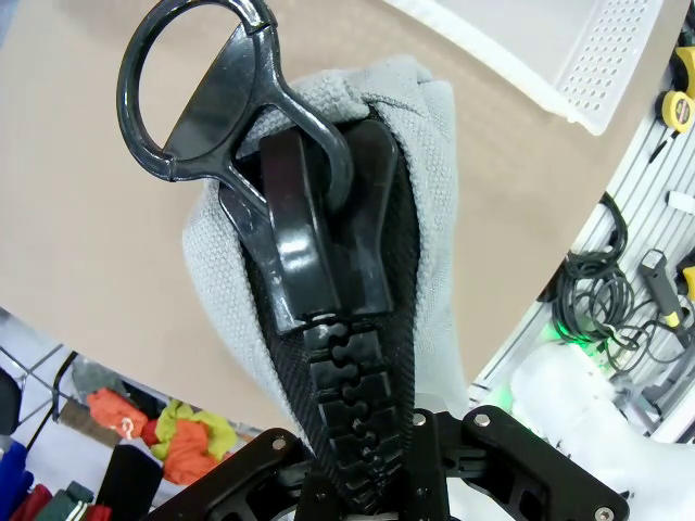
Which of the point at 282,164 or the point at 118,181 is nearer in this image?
the point at 282,164

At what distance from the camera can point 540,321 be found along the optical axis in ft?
1.820

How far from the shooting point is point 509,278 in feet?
1.204

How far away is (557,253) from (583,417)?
0.260 meters

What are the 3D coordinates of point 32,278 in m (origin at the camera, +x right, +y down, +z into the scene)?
(-0.333, 0.012, 0.320)

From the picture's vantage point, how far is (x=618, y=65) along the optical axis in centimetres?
22.5

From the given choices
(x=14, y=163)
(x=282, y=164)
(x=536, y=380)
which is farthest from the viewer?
(x=536, y=380)

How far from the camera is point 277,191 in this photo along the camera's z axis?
0.066 m

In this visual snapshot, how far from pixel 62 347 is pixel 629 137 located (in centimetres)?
185.1

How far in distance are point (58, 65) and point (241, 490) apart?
357 millimetres

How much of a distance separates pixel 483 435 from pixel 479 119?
27.4cm

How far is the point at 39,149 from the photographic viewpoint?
10.58 inches

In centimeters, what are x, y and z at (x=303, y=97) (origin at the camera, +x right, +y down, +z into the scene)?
(-0.9, -3.4, 7.3)

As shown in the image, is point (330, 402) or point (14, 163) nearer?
point (330, 402)

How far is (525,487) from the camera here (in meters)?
0.081

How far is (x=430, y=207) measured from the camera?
0.246 feet

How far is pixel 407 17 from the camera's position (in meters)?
0.262

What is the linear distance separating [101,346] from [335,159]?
408mm

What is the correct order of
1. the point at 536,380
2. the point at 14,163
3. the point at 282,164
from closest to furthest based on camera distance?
the point at 282,164
the point at 14,163
the point at 536,380

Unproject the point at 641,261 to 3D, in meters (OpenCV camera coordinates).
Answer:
(0.490, -0.011, 0.534)

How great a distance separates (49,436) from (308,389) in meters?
2.320

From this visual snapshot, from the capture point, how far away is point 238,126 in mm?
69

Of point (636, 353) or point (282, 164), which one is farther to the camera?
point (636, 353)
